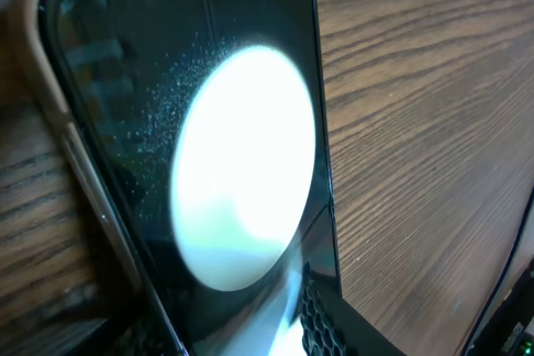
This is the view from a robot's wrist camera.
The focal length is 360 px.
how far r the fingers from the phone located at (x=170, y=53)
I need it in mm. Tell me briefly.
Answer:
From the fingertips, the distance to the phone located at (x=170, y=53) comes to 63 mm.
